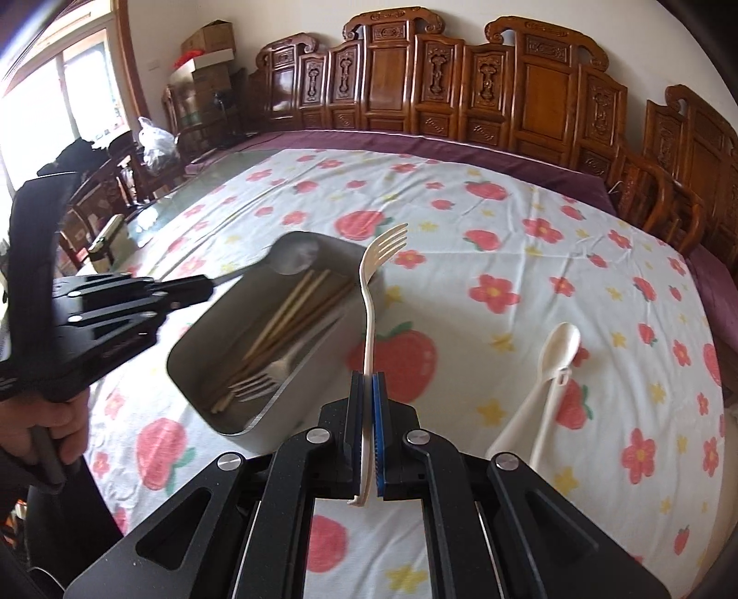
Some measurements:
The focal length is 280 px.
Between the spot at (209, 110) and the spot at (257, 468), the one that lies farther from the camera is the spot at (209, 110).
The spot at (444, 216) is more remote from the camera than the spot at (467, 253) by 57 mm.
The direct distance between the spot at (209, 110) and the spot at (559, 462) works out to 2147 mm.
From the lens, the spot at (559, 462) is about 166 mm away.
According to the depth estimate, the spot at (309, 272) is 328 mm from the camera.
